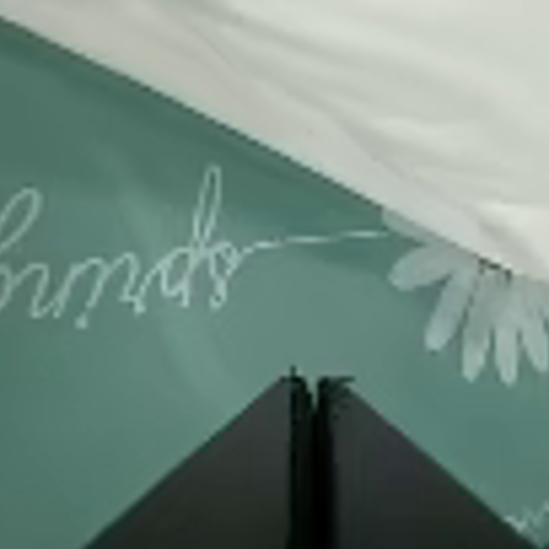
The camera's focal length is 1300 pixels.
**Question:** what depth is the spot at x=514, y=390 at
**Answer:** 49.0 centimeters.

**Question:** Which is the more faraway one, the spot at x=29, y=72 or the spot at x=331, y=287?
**Answer:** The spot at x=331, y=287.

**Question:** Let me know the depth of the spot at x=153, y=212.
**Answer:** 39.7 centimeters.

**Question:** The spot at x=352, y=24 farther than the spot at x=34, y=352 by?
**Answer:** 6.2 centimeters.

**Question:** Depth of the spot at x=2, y=492 from the viewer?
**Answer:** 36.2 centimeters.

